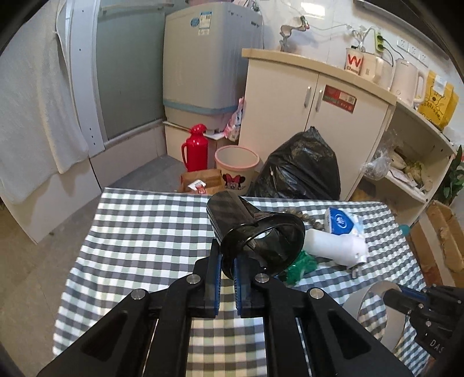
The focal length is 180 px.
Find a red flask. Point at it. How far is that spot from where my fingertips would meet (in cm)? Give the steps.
Where the fingertips would meet: at (224, 245), depth ~ 13.1 cm
Red flask: at (196, 148), depth ~ 89.3 cm
Ahead = object depth - fingertip depth = 89.3 - 13.1 = 76.2 cm
Right of the fingertips ~ -15.0 cm
Down from the fingertips ~ -29.7 cm
Distance = sqrt(ahead**2 + right**2 + down**2) = sqrt(76.2**2 + (-15.0)**2 + (-29.7)**2) = 83.1 cm
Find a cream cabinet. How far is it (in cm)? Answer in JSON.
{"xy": [316, 96], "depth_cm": 61.2}
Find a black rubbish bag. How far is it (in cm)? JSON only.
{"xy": [299, 165], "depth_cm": 71.5}
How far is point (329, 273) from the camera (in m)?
0.19
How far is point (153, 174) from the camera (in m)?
1.14
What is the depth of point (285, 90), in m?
0.68
